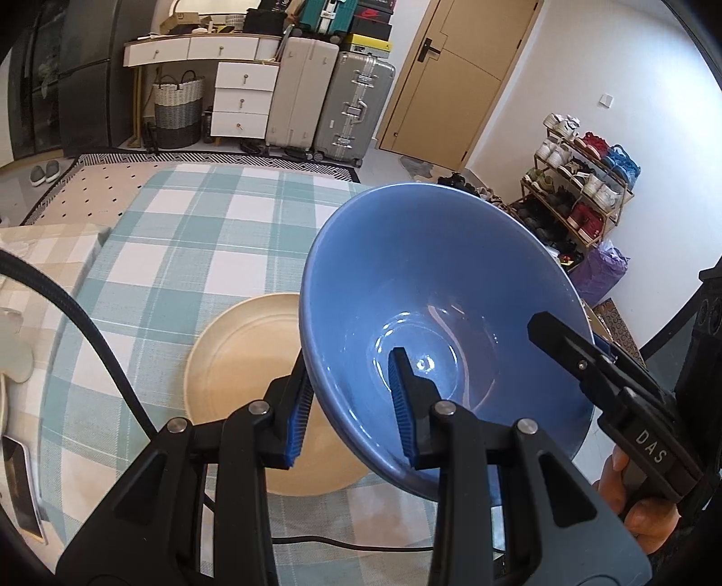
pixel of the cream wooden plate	244,361
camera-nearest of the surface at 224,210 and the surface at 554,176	The surface at 224,210
